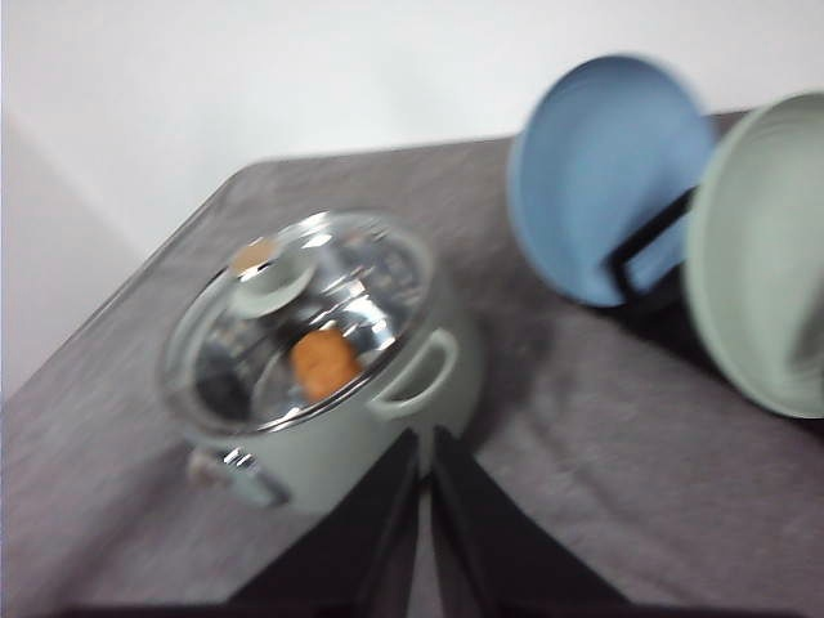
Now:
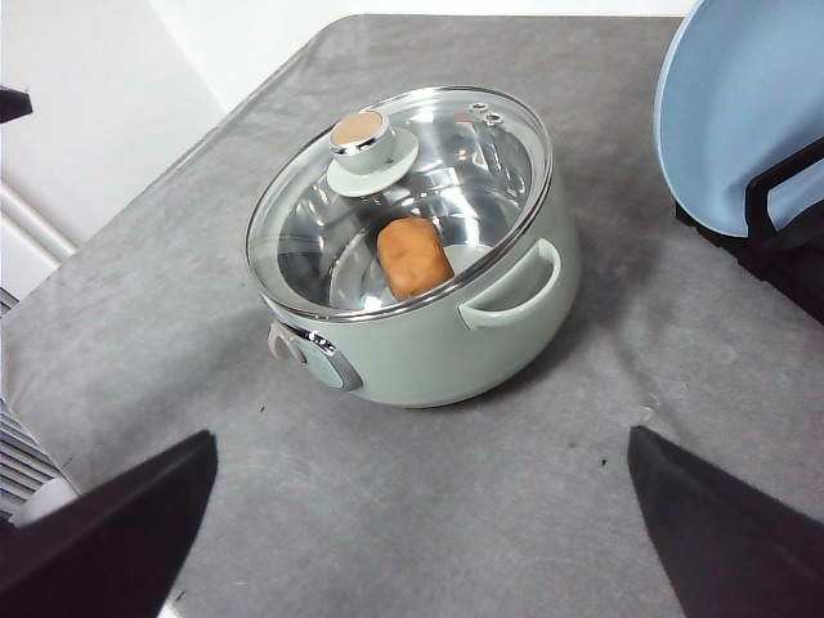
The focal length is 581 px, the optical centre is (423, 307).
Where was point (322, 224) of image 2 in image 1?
[240, 349]
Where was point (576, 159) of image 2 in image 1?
[470, 259]
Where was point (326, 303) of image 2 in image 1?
[247, 419]
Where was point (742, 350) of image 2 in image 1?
[639, 406]
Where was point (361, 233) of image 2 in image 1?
[279, 352]
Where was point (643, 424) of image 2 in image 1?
[562, 489]
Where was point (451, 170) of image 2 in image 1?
[355, 283]
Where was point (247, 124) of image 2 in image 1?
[164, 269]
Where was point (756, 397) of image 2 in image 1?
[656, 445]
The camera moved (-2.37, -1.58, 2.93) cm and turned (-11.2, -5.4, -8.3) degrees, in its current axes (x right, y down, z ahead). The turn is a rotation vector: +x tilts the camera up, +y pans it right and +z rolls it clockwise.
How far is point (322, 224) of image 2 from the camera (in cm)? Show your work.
Match in image 1: (240, 349)
Lens distortion: small
With the camera's turn undone = (240, 349) rotated by (11.2, 5.4, 8.3) degrees = (301, 213)
Disparity in x = 301 - 322 = -21 px
Pixels from centre = 301 - 423 = -122 px
Depth = (focal length × move right - pixels from centre × move ahead) / disparity = (581 × (-2.37) - (-122) × 2.93) / (-21) = (-1376.97 - (-357.46)) / (-21) = -1019.51 / (-21) = 48.5 cm
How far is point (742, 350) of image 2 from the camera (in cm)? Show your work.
Match in image 1: (639, 406)
Lens distortion: small
With the camera's turn undone = (639, 406) rotated by (11.2, 5.4, 8.3) degrees = (690, 328)
Disparity in x = 690 - 742 = -52 px
Pixels from centre = 690 - 423 = 267 px
Depth = (focal length × move right - pixels from centre × move ahead) / disparity = (581 × (-2.37) - 267 × 2.93) / (-52) = (-1376.97 - 782.31) / (-52) = -2159.28 / (-52) = 41.5 cm
